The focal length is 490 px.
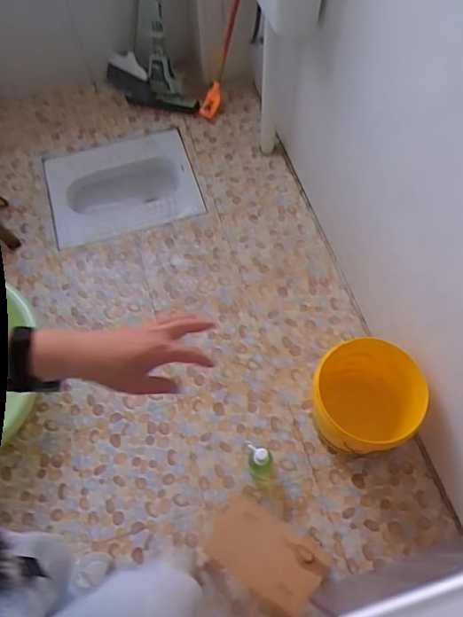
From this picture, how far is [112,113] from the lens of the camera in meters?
1.786

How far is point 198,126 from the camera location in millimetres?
1750

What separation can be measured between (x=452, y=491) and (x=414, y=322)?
0.526m

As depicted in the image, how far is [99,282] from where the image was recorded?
155.8 cm

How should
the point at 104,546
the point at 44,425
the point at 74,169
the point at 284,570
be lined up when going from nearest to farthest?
the point at 284,570, the point at 104,546, the point at 44,425, the point at 74,169

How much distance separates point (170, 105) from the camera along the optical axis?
5.733 feet

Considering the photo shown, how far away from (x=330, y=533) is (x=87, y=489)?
64.1 centimetres

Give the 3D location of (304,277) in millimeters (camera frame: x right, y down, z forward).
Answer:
(230, -96, 1551)

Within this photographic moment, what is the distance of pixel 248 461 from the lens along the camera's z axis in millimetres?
1349

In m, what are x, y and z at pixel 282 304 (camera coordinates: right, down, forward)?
(0.157, -0.012, 1.519)

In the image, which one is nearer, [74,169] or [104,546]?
[104,546]

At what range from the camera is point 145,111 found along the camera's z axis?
1.759 metres

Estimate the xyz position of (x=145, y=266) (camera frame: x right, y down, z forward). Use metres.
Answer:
(-0.277, -0.135, 1.582)

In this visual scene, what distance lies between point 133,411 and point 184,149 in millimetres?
915

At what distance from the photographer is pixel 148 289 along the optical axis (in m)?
1.562

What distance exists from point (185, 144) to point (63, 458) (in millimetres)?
1101

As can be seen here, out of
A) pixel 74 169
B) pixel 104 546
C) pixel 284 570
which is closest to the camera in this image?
pixel 284 570

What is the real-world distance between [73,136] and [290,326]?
105.8cm

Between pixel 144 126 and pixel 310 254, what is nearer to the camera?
pixel 310 254

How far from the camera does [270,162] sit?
1.696 metres

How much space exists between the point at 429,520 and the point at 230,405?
0.596 m

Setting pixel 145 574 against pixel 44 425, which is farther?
pixel 44 425

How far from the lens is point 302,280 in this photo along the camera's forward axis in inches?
60.84
